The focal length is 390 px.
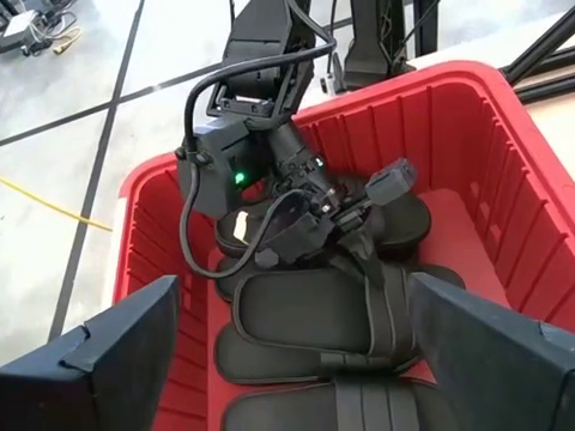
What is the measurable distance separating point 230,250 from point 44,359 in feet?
1.36

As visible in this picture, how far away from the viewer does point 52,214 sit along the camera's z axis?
2099 millimetres

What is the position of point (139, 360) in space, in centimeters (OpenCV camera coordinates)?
(-3.0, 3.0, 7.6)

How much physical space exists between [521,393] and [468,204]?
48.4 cm

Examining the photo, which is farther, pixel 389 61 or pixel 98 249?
pixel 98 249

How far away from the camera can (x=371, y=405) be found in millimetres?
384

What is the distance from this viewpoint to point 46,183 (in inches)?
88.87

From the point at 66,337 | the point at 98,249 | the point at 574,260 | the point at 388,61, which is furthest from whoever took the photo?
the point at 98,249

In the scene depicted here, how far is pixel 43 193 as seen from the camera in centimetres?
221.7

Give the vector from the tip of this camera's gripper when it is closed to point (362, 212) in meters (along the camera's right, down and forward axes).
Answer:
(0.068, -0.023, 0.260)

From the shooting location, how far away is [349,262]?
0.41 m

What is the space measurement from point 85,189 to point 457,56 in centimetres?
203.4

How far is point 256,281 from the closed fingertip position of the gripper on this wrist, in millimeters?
323

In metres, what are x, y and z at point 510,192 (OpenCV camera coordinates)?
(0.208, -0.022, 0.379)

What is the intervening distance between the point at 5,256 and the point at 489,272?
2.40 metres

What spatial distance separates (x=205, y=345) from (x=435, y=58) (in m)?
0.62

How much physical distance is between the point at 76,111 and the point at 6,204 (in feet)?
2.50

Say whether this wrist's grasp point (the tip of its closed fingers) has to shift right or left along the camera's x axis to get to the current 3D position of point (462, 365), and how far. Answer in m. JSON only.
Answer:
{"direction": "right", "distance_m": 0.036}

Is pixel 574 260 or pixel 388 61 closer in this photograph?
pixel 574 260

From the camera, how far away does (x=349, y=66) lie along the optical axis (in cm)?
55.9

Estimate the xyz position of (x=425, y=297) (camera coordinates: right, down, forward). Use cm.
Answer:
(3.4, 2.0, 9.9)

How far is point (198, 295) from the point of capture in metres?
0.54

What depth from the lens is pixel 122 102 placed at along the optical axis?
2.45 m

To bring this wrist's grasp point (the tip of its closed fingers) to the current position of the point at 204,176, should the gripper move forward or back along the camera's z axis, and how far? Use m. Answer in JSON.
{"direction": "forward", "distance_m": 0.220}

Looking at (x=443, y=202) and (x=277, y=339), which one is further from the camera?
(x=443, y=202)

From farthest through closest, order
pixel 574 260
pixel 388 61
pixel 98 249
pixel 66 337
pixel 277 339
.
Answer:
pixel 98 249, pixel 388 61, pixel 277 339, pixel 574 260, pixel 66 337

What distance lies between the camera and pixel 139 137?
221.3 centimetres
